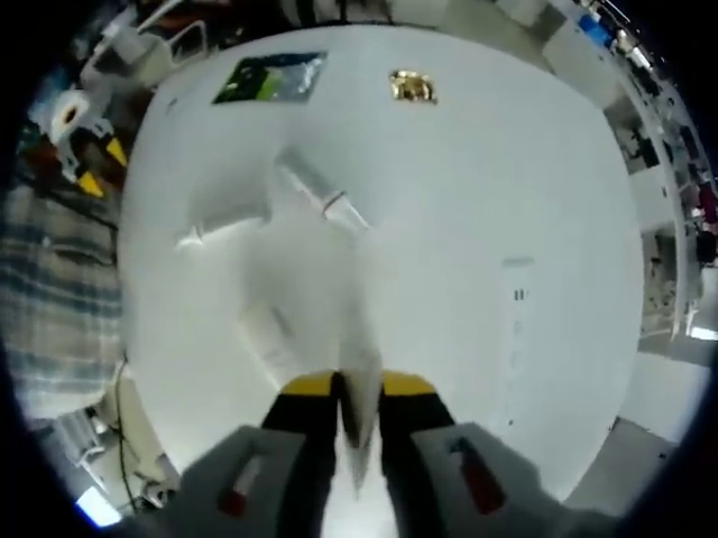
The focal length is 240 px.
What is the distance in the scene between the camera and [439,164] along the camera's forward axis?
0.244m

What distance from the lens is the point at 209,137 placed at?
0.237m

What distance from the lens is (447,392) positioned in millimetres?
237

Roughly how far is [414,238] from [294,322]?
0.503 ft

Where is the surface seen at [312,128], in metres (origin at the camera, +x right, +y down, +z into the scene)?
(-0.056, -0.166, 0.241)

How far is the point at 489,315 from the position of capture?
24.0 cm

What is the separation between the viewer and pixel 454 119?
247 millimetres

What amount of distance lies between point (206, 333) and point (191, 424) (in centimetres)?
17.6

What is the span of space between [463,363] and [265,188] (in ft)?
0.993

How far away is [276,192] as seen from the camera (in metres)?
0.237

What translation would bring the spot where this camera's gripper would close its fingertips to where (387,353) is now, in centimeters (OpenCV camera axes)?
(1.9, 3.6, 10.8)

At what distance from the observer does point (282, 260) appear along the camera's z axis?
9.27 inches

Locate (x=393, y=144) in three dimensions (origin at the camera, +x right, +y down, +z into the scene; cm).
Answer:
(4.0, -14.3, 24.3)

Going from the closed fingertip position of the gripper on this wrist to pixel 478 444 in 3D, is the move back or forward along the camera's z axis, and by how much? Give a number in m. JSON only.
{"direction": "back", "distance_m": 0.084}

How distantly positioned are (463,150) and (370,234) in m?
0.163

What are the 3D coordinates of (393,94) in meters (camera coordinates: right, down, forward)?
(0.045, -0.228, 0.246)

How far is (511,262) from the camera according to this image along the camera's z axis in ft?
0.797

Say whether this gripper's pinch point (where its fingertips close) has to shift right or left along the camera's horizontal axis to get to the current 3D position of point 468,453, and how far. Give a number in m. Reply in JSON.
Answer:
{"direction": "right", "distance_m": 0.018}

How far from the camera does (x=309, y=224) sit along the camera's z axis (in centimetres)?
23.7

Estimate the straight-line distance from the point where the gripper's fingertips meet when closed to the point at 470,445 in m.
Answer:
0.086

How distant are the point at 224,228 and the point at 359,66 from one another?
0.287 m

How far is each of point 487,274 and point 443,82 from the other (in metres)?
0.282
